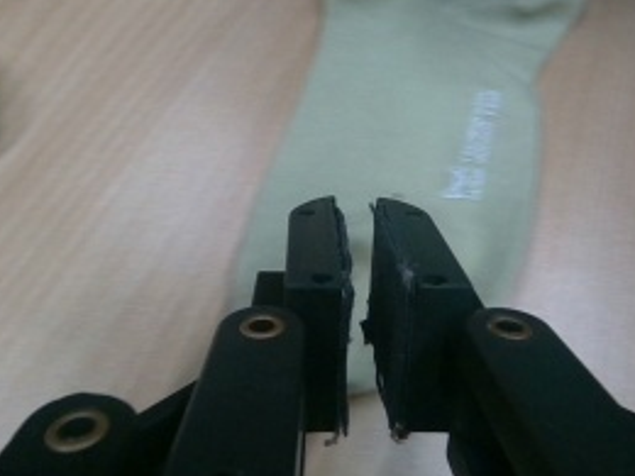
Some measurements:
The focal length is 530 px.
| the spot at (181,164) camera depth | 16.1 centimetres. |
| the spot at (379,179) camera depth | 15.8 centimetres. |
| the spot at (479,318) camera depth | 7.2 centimetres. |
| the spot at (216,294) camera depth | 14.1 centimetres. |
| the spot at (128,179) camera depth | 15.7 centimetres. |
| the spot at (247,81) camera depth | 17.9 centimetres. |
